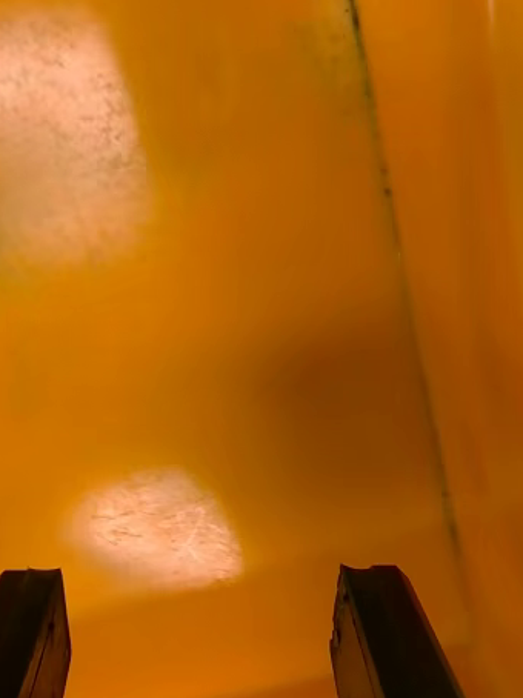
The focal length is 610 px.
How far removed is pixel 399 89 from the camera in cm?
15.4

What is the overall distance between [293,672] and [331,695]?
15 mm

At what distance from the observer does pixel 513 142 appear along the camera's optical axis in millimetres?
115

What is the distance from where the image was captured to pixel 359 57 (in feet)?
0.55

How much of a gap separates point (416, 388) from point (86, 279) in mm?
111

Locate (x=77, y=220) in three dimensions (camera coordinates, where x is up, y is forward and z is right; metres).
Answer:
(0.038, 0.174, -0.055)

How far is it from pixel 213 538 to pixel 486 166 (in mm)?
152

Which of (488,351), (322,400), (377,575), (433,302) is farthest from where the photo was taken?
(322,400)

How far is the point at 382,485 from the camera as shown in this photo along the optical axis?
214mm

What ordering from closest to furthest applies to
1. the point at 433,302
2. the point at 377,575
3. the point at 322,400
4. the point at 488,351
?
the point at 377,575 → the point at 488,351 → the point at 433,302 → the point at 322,400

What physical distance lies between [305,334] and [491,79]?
0.319ft

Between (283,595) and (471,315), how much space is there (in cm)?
12.9

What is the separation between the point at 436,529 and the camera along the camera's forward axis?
222mm

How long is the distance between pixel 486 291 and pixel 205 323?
8.4 cm

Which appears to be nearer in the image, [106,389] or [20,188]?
[20,188]

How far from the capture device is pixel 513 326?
0.441ft

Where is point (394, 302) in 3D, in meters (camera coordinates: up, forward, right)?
(0.015, 0.192, 0.041)

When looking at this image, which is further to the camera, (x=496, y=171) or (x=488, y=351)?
(x=488, y=351)

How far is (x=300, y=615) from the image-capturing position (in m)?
0.23

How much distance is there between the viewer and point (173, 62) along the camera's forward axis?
0.16m

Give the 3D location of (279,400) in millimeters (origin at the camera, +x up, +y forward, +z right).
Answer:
(-17, 200, 5)

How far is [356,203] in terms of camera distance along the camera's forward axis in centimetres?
18.1
